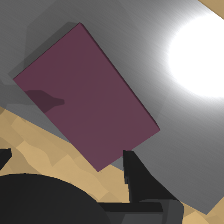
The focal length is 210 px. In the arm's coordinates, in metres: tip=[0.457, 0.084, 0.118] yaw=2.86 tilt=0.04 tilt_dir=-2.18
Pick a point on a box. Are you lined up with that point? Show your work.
Box: at (87, 98)
Going straight down, the gripper lands at: (85, 104)
Offset right in the image ≈ 0.003 m
Offset up in the image ≈ 0.008 m
Image right, in the arm's axes = (cos(yaw), sin(yaw)) = (cos(2.86), sin(2.86)) = (-0.961, 0.278)
Image up, in the arm's axes = (-sin(yaw), cos(yaw)) = (-0.278, -0.961)
Move = offset right · image right + offset up · image up = 0.003 · (-0.961, 0.278) + 0.008 · (-0.278, -0.961) = (-0.005, -0.007) m
Target = tip + move = (0.457, 0.084) + (-0.005, -0.007) = (0.452, 0.077) m
Length of the move = √((-0.005)² + (-0.007)²) = 0.009 m
Lined up (within 0.02 m)? 0.009 < 0.02, so yes
